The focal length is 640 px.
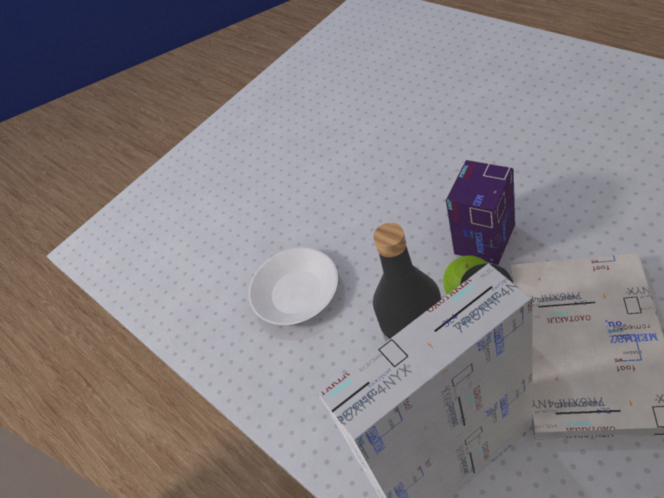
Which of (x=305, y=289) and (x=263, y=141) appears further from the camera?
(x=263, y=141)

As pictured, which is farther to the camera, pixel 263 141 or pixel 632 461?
pixel 263 141

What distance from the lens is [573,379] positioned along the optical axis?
2.537 feet

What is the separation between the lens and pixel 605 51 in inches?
45.35

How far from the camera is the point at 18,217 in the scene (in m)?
2.660

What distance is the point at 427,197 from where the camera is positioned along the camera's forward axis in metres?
1.041

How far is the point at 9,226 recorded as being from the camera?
8.651 ft

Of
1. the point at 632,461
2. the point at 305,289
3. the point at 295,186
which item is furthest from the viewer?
the point at 295,186

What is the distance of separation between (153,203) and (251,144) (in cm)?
22.0

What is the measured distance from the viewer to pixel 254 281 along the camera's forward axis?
3.254 feet

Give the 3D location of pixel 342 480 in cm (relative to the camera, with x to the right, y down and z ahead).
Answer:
(1.3, 28.8, 78.9)

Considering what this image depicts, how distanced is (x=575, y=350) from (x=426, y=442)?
294 millimetres

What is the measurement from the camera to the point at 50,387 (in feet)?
6.792

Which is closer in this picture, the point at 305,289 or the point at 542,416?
the point at 542,416

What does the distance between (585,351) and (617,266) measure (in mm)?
139

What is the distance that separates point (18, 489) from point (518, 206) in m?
0.908

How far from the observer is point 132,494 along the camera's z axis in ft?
5.809

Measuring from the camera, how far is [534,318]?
836 millimetres

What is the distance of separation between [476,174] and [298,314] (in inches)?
12.92

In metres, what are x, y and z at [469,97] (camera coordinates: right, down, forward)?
(0.252, -0.278, 1.165)

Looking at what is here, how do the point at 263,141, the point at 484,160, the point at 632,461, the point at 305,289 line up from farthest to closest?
the point at 263,141 > the point at 484,160 > the point at 305,289 > the point at 632,461

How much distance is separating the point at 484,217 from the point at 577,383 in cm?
24.1

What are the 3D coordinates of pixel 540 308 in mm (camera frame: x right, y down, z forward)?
(277, 79, 843)
